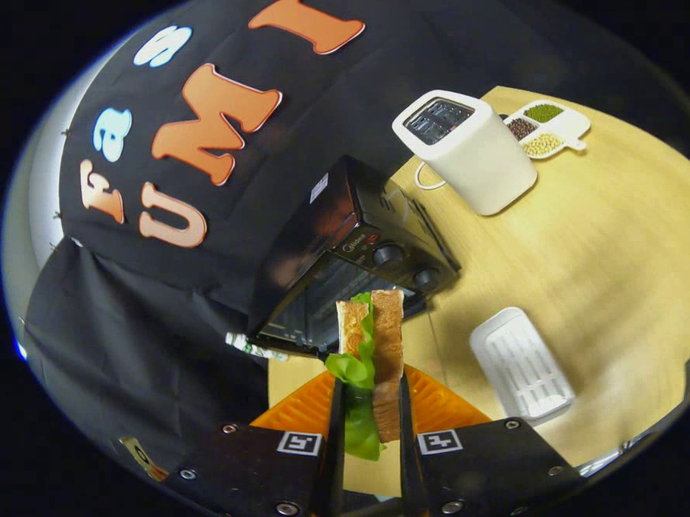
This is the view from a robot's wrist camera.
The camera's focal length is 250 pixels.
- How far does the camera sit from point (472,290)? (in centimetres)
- 31cm.
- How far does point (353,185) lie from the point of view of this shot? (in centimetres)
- 31cm.
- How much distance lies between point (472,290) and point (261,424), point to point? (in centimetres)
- 32cm.
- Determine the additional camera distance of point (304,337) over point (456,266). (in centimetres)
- 12cm.
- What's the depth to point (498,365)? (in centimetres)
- 22cm.
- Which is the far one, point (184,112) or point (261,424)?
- Point (184,112).
